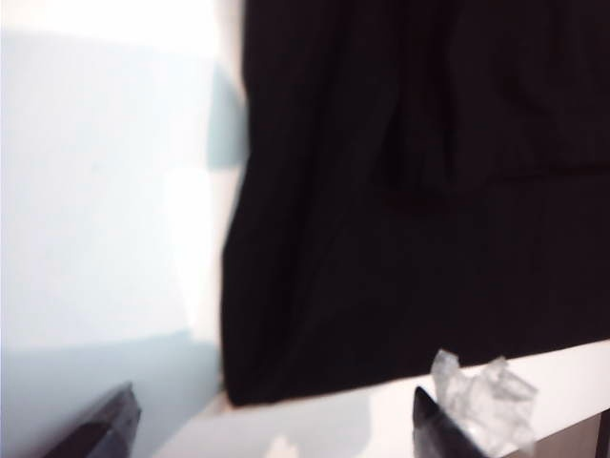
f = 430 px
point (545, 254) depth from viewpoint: 20 cm
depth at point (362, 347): 15 cm
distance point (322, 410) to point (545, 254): 13 cm
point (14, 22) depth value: 9 cm
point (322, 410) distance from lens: 15 cm
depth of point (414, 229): 15 cm
